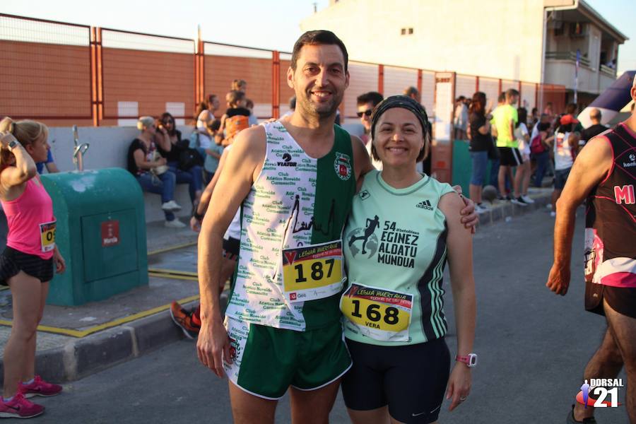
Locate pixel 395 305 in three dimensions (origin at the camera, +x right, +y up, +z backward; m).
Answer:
(0.30, -0.37, -2.54)

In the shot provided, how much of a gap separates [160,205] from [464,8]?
26268mm

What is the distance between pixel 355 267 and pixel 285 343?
16.2 inches

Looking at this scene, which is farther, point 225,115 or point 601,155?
point 225,115

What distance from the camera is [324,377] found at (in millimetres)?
2594

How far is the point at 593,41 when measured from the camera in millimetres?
36938

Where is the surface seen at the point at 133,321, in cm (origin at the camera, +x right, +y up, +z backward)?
(-150, -89, -531)

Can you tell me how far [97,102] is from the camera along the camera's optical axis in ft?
32.1

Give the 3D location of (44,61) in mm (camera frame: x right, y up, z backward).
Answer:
(-3694, 2026, -8805)

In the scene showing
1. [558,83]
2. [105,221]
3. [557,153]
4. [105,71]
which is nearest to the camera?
[105,221]

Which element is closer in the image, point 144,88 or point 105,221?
point 105,221

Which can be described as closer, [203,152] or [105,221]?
[105,221]

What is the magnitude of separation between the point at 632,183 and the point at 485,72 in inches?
1236

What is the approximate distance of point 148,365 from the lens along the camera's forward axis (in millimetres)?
4938

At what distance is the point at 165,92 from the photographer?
35.8 ft

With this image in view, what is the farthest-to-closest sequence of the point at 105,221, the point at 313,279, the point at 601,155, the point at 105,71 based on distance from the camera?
the point at 105,71
the point at 105,221
the point at 601,155
the point at 313,279

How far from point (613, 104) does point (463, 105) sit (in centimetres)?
1143

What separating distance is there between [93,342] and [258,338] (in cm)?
274

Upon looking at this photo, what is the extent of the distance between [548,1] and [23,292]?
30.1 m

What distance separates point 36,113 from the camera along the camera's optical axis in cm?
878

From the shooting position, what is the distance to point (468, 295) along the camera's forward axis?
8.62 ft

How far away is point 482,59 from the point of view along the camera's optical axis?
3272cm

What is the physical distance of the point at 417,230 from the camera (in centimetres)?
256
